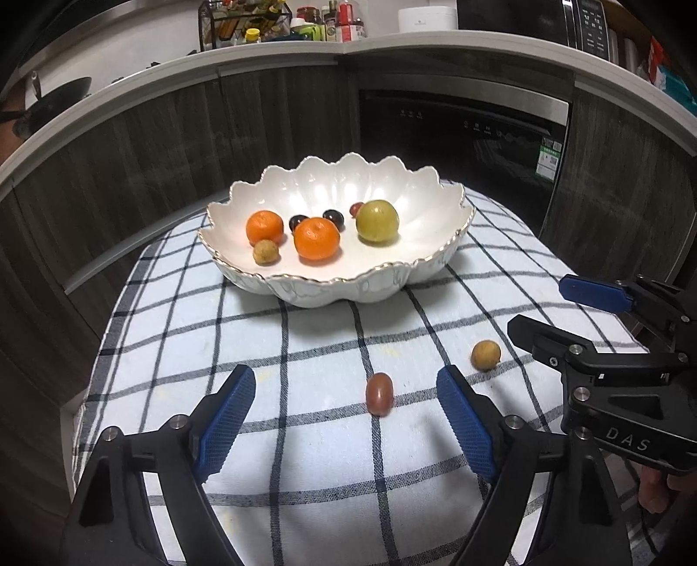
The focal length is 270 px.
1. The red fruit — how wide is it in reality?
about 1.8 centimetres
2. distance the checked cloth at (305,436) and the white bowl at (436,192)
about 29.7 centimetres
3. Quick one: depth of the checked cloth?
about 15.5 centimetres
